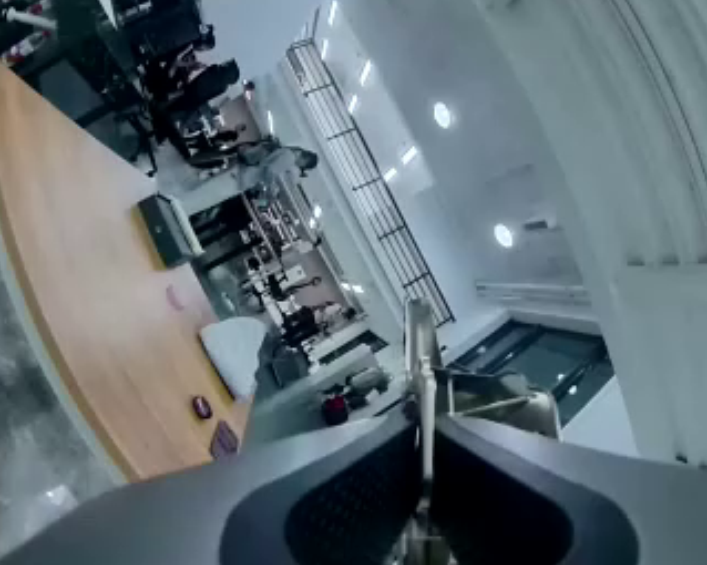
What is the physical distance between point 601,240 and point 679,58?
1.04m

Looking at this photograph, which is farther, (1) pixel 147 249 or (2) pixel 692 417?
(2) pixel 692 417

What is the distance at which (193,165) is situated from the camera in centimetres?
262.0

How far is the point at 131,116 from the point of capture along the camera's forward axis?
275.9cm

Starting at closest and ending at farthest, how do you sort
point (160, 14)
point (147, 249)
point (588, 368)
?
point (147, 249), point (160, 14), point (588, 368)

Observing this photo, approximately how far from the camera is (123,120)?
2.69 meters

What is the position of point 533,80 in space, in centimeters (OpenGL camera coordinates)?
(94.2, 109.6, -144.3)

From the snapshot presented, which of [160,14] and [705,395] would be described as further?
[160,14]

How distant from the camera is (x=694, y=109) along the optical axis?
852mm

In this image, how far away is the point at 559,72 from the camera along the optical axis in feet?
4.55

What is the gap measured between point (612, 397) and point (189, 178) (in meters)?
4.84

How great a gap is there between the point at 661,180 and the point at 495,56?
112.3cm

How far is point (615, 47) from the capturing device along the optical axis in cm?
103.4

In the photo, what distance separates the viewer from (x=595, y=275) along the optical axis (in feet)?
5.45

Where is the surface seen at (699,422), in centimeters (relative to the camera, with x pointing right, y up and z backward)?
(226.1, -102.7, -145.9)

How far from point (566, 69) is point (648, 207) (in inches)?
34.56

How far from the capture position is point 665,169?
1.12 metres
